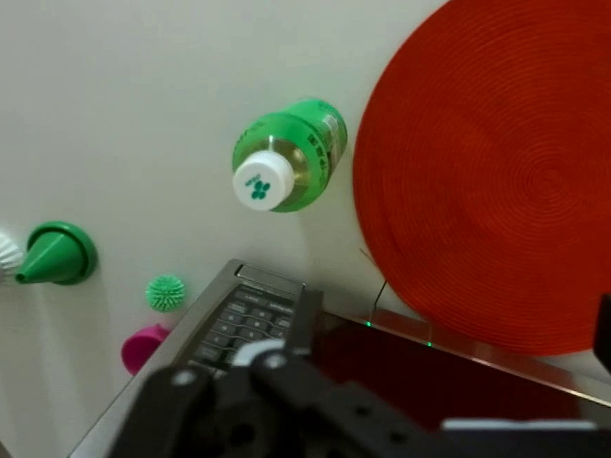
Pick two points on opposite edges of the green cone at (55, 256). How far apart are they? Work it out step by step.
True size ≈ 6.2 cm
Opposite edges: (55, 284), (57, 221)
Size in pixels = √((57 - 55)² + (284 - 221)²) = 63 px
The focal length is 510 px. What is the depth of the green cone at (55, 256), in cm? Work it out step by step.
Distance from the camera = focal length × true size / size in pixels = 510 × 6.2 / 63 = 50.2 cm
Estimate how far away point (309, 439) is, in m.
0.10
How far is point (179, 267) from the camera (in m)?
0.53
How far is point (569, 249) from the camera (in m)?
0.51
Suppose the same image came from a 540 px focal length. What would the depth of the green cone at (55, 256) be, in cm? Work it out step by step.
Distance from the camera = focal length × true size / size in pixels = 540 × 6.2 / 63 = 53.1 cm
